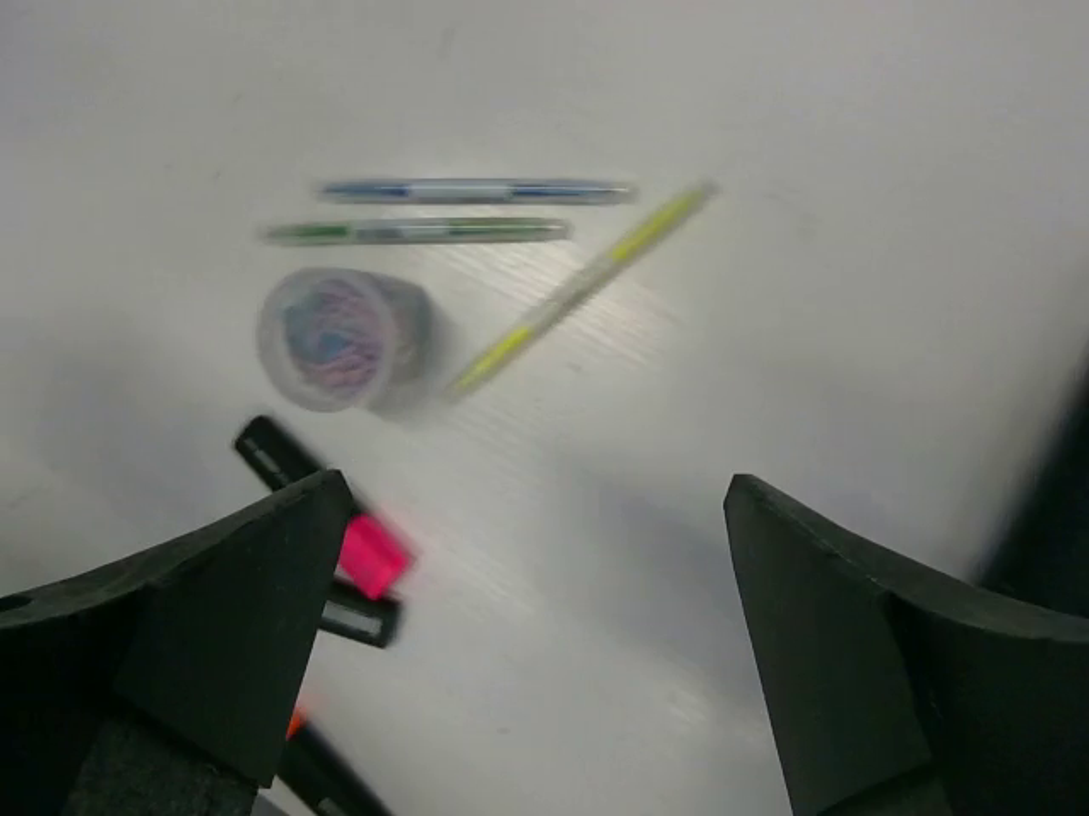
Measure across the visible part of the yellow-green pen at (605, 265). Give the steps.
Actual span: about 15.1 cm
Edges: (447, 394), (708, 183)
Span in pixels = sqrt((708 - 447)^2 + (394 - 183)^2) = 336 px
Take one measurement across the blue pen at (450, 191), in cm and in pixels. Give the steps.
Actual span: about 15.2 cm
Edges: (320, 191), (633, 191)
Span in pixels = 633 - 320 = 313 px
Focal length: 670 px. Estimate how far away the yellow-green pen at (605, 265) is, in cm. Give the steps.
Depth = focal length * actual span / span in pixels = 670 * 15.1 / 336 = 30.1 cm
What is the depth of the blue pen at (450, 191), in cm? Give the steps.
Depth = focal length * actual span / span in pixels = 670 * 15.2 / 313 = 32.5 cm
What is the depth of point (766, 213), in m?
0.28
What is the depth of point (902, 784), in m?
0.07
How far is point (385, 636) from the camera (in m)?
0.32
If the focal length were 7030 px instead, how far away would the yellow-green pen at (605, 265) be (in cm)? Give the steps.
Depth = focal length * actual span / span in pixels = 7030 * 15.1 / 336 = 315.9 cm
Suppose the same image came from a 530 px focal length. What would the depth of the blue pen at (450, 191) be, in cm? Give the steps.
Depth = focal length * actual span / span in pixels = 530 * 15.2 / 313 = 25.7 cm
